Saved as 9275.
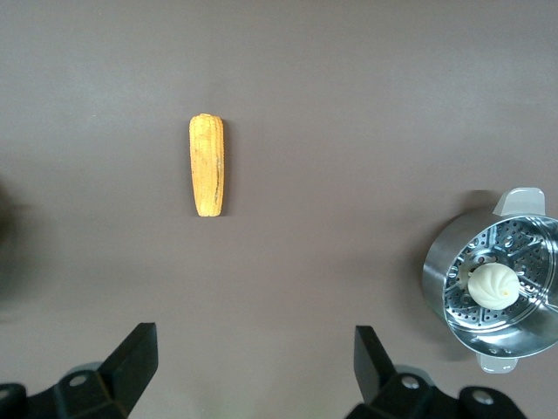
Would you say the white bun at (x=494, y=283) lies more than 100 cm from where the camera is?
No
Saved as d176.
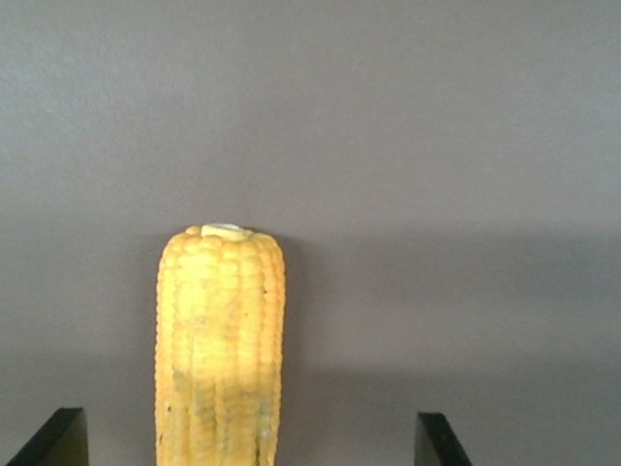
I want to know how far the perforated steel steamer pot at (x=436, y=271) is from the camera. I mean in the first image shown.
52.8 cm
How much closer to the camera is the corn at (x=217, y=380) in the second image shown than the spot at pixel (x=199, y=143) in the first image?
28.3 cm
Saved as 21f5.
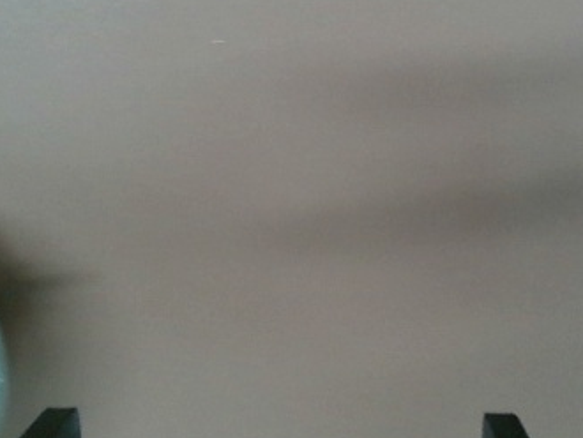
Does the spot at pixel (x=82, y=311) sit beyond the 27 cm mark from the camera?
Yes
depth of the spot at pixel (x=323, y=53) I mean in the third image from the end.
50.9 cm
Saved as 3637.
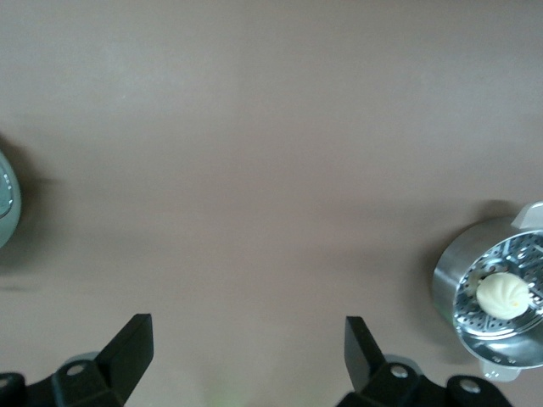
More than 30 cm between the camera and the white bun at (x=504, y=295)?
Yes
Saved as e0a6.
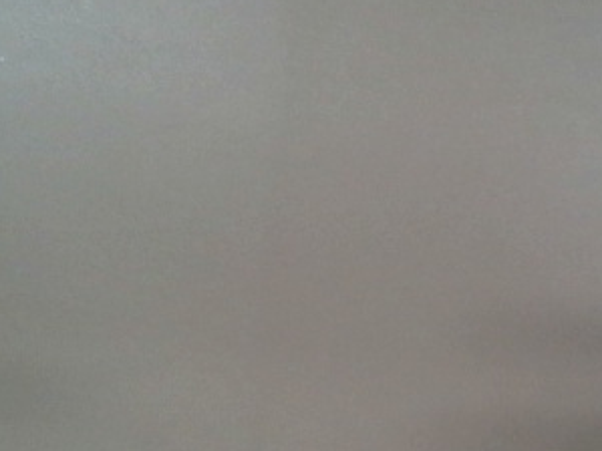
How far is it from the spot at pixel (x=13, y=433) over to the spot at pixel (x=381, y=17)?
38.5 cm
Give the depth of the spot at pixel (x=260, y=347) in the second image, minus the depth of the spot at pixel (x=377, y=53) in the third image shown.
-20.5 cm
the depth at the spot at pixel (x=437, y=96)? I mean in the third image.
42.4 cm
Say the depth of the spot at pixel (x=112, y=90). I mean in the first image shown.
51.5 cm
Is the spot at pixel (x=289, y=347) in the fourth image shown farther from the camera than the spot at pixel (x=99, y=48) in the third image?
Yes
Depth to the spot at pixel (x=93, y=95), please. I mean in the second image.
23.6 cm
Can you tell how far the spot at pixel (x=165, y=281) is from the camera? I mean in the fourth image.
58.4 cm
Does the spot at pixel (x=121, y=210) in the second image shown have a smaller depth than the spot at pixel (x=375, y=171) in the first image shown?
Yes
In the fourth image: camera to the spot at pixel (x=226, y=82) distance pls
50.6 cm
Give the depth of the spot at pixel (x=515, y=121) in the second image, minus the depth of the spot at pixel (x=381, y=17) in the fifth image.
-28.0 cm
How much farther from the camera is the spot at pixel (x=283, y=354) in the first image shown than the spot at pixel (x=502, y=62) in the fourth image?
11.7 cm
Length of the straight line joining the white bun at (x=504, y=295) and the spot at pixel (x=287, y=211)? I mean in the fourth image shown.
37.8 cm
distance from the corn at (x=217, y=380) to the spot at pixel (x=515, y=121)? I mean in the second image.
16.0 cm
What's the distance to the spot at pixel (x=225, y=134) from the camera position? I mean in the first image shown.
53.1 cm
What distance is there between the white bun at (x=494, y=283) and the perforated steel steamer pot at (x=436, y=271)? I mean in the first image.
10.1 cm
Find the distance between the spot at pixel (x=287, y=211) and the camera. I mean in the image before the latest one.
55.1 cm
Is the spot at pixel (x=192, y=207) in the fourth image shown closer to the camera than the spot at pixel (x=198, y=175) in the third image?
No
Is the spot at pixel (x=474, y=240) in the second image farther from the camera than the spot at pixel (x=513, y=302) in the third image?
No
